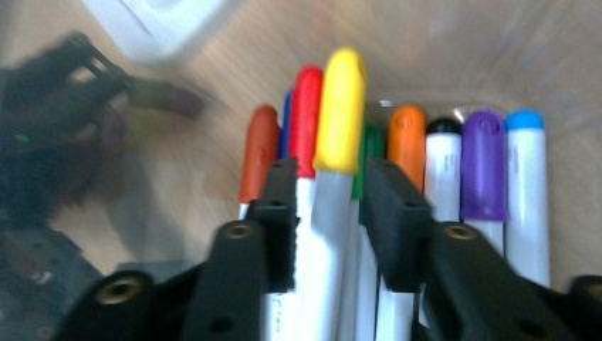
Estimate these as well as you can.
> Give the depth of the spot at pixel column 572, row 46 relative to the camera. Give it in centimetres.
14.0 cm
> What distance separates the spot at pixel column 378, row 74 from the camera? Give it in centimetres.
16.6 cm
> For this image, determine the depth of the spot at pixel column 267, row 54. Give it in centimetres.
18.9 cm
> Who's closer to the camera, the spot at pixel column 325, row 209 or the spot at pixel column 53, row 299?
the spot at pixel column 325, row 209
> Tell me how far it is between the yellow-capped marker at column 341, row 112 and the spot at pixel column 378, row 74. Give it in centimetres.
6.5 cm
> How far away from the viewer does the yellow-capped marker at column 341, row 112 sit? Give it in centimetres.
11.4 cm
